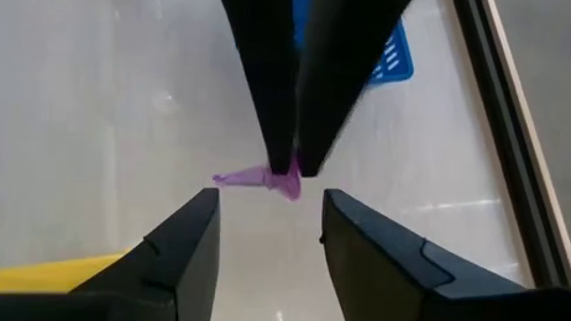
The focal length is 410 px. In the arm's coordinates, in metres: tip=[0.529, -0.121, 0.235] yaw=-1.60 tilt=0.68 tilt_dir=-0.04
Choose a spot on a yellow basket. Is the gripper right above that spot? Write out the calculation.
Yellow basket: at (48, 277)
Where the gripper would land: (252, 256)
Gap right in the image ~ -0.139 m
Gap up in the image ~ -0.017 m
Image right, in the arm's axes = (cos(yaw), sin(yaw)) = (cos(-1.60), sin(-1.60)) = (-0.029, -1.000)
Image up, in the arm's axes = (-sin(yaw), cos(yaw)) = (1.000, -0.029)
Move = gap right * image right + gap up * image up = -0.139 * (-0.029, -1.000) + (-0.017) * (1.000, -0.029) = (-0.013, 0.139) m
Target = tip + move = (0.529, -0.121) + (-0.013, 0.139) = (0.516, 0.018) m
Length of the move = sqrt((-0.013)**2 + 0.139**2) = 0.140 m
Lined up (within 0.02 m)? 0.140 >= 0.02, so no
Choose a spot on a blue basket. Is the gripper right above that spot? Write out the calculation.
Blue basket: at (394, 69)
Where the gripper would land: (252, 256)
Gap right in the image ~ 0.115 m
Gap up in the image ~ 0.143 m
Image right, in the arm's axes = (cos(yaw), sin(yaw)) = (cos(-1.60), sin(-1.60)) = (-0.029, -1.000)
Image up, in the arm's axes = (-sin(yaw), cos(yaw)) = (1.000, -0.029)
Move = gap right * image right + gap up * image up = 0.115 * (-0.029, -1.000) + 0.143 * (1.000, -0.029) = (0.140, -0.119) m
Target = tip + move = (0.529, -0.121) + (0.140, -0.119) = (0.669, -0.240) m
Length of the move = sqrt(0.140**2 + (-0.119)**2) = 0.184 m
Lined up (within 0.02 m)? 0.184 >= 0.02, so no
